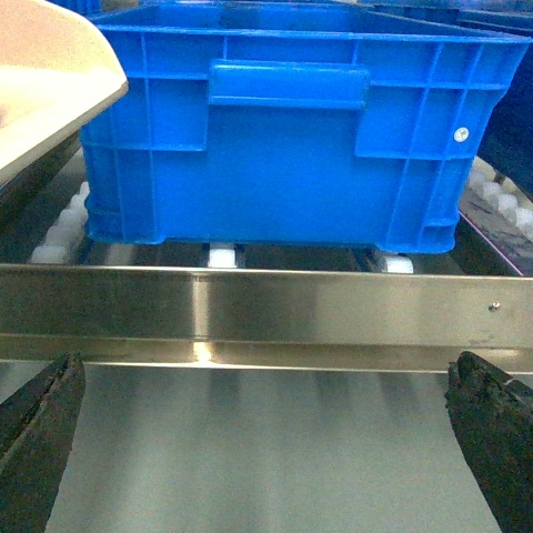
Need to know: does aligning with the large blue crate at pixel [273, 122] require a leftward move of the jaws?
no

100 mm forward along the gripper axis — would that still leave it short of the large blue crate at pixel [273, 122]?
yes

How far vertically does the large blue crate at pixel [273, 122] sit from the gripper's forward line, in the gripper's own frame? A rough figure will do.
Shift 7 mm up to line up.

